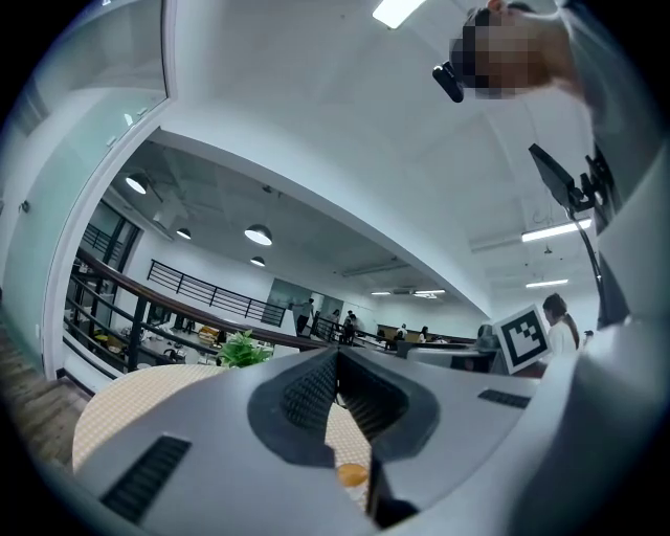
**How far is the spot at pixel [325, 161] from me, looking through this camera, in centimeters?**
136.9 centimeters

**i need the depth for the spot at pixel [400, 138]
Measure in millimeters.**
1807 millimeters

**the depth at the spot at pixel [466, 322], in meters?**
4.545 meters

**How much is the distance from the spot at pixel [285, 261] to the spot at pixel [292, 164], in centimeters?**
516.8 centimeters

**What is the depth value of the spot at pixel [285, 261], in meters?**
6.053 meters

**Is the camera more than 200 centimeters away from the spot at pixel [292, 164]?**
no

